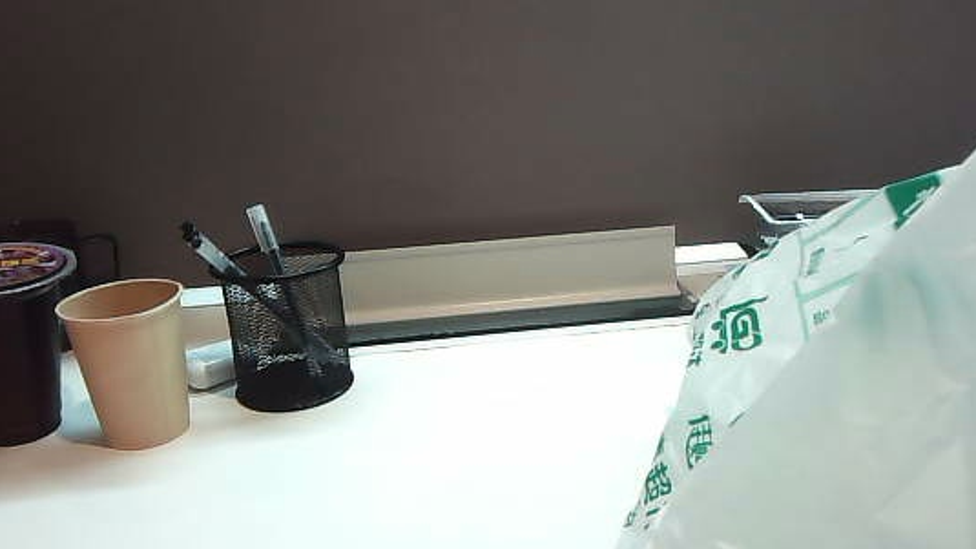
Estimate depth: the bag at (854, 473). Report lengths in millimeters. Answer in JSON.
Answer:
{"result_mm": 240}
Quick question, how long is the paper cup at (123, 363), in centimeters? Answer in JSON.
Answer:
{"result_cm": 11.0}
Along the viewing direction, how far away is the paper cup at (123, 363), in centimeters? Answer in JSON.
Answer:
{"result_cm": 50.4}
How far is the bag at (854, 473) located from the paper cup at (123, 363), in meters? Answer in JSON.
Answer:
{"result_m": 0.424}
